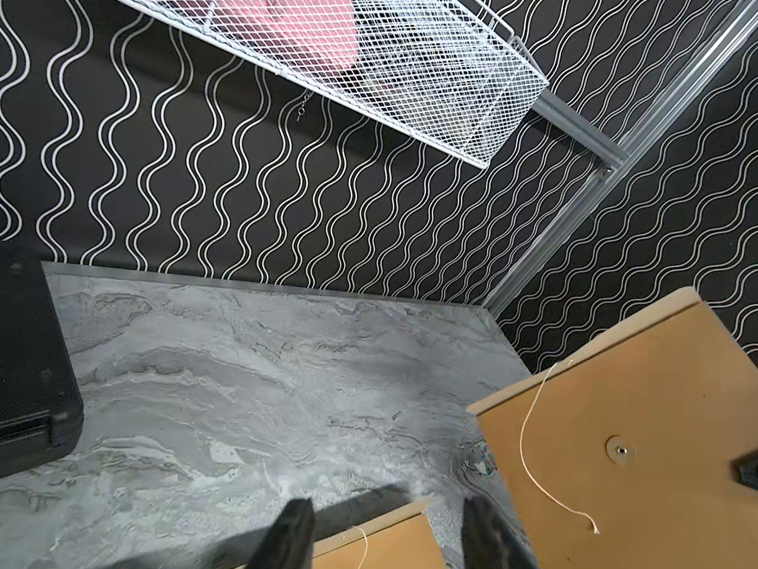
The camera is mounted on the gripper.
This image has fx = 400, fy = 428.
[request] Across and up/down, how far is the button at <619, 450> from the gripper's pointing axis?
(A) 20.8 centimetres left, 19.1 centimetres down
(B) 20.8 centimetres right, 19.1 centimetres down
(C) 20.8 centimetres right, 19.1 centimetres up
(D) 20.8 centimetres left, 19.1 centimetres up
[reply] (B) 20.8 centimetres right, 19.1 centimetres down
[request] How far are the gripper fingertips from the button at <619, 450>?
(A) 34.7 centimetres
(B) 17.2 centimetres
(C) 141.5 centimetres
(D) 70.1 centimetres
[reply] (A) 34.7 centimetres
